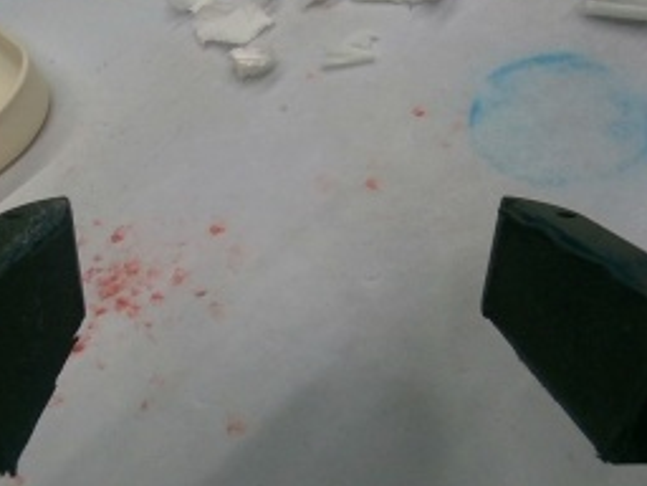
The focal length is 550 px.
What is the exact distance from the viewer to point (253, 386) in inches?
5.07

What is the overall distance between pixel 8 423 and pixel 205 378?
64 millimetres

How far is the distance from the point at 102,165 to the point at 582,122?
0.147 m

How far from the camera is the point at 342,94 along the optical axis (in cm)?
18.0

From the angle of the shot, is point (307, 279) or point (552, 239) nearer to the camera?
point (552, 239)

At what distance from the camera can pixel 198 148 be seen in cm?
17.8

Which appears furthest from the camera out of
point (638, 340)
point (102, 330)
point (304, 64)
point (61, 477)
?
point (304, 64)

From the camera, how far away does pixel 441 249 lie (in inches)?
5.57

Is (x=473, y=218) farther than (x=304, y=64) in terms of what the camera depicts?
No

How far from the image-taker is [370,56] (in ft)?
0.615

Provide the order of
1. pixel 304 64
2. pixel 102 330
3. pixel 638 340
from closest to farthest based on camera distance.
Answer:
pixel 638 340
pixel 102 330
pixel 304 64

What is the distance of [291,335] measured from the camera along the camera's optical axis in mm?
135

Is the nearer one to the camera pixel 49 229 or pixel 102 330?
pixel 49 229

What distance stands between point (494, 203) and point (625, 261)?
0.224 feet

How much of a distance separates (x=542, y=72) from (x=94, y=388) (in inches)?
6.04

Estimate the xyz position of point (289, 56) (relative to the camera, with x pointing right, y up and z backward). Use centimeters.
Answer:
(-1.3, 6.5, -19.5)

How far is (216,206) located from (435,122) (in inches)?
2.70

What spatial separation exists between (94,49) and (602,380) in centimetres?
22.2

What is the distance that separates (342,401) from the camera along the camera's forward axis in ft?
0.405

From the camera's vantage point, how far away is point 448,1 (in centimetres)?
19.6

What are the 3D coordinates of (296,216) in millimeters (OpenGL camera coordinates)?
(-8, 7, -155)

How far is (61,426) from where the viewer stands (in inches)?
5.13

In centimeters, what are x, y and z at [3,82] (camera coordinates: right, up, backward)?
(-13.6, 6.9, -22.0)
